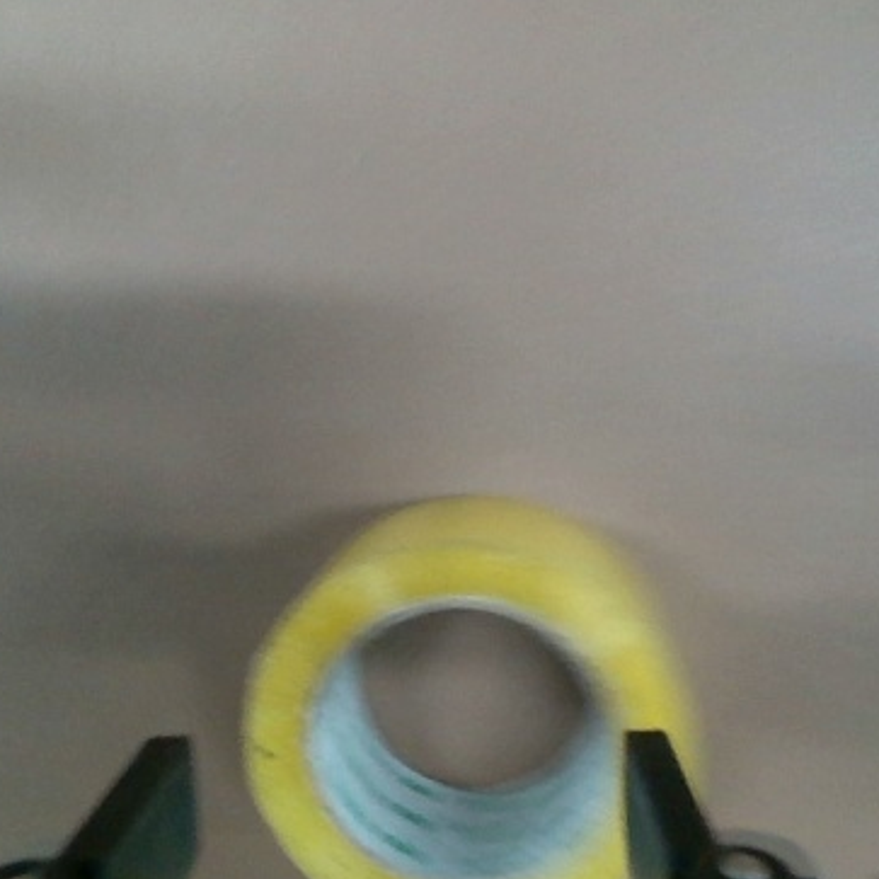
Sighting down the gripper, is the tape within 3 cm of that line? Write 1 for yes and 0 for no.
0

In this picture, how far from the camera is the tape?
Looking through the camera, the tape is about 24.7 cm away.

